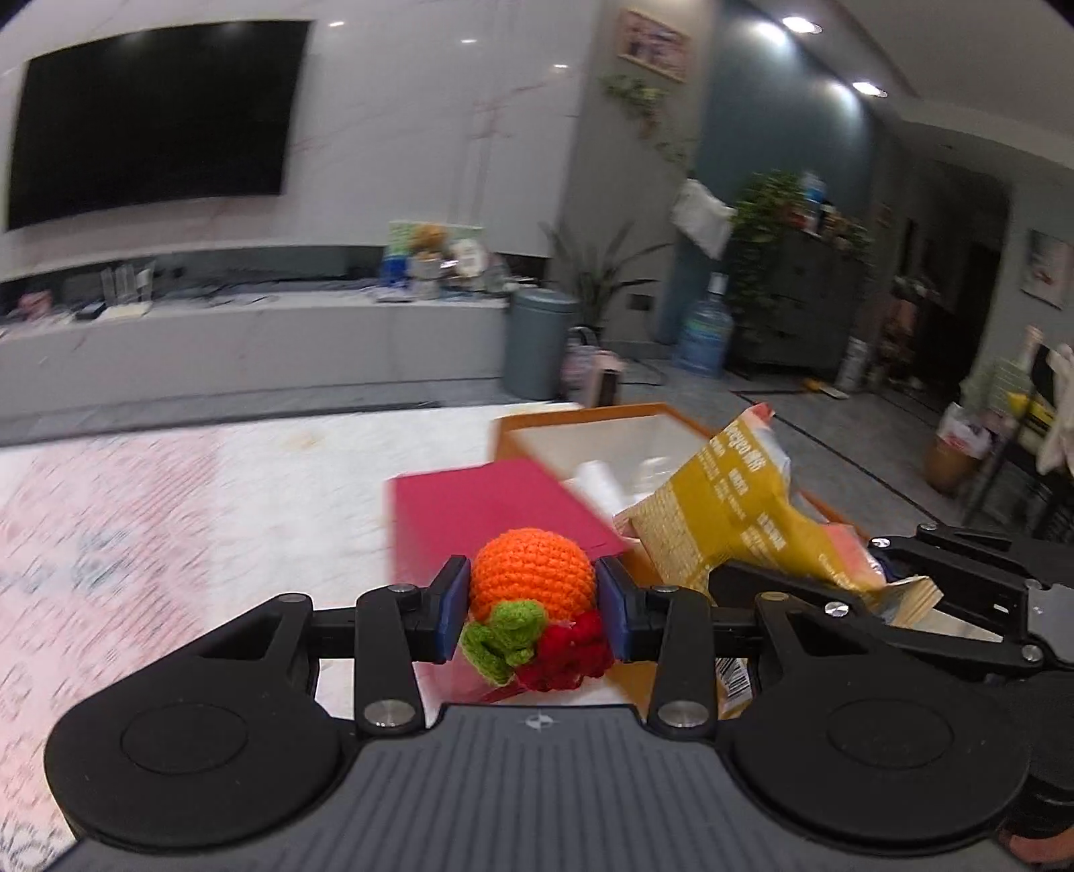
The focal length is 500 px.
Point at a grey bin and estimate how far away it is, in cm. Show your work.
Pixel: (542, 313)
Edges: (506, 337), (564, 348)
Size in the image = √((564 - 506)² + (348 - 337)²) = 59 px
Real size ≈ 21.9 cm
Depth = focal length × real size / size in the image = 500 × 21.9 / 59 = 185.6 cm
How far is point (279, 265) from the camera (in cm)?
161.6
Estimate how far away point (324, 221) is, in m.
1.60
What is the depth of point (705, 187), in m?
2.28
